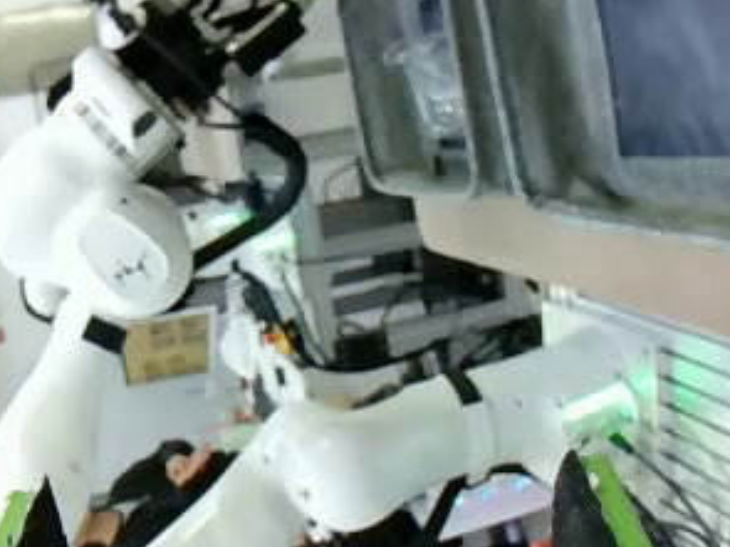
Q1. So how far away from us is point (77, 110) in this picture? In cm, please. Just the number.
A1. 64.7

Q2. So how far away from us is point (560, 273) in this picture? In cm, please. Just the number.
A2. 79.9

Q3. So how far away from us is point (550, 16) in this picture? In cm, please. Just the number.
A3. 65.5

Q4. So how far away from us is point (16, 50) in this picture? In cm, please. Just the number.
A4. 595.2

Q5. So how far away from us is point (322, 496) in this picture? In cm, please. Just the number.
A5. 82.2

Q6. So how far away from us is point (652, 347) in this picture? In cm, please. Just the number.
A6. 91.6

